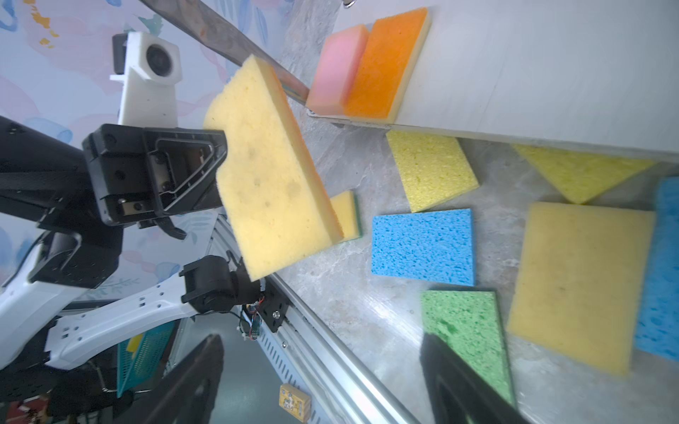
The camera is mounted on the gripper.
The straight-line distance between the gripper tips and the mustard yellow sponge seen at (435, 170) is 26.0 centimeters.
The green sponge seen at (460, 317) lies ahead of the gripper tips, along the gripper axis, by 11.5 centimeters.
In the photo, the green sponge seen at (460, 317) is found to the right of the gripper.
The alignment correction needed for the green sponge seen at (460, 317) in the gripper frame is 14.1 centimeters to the right and 11.5 centimeters down.
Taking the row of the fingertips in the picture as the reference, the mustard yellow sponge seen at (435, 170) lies above it.
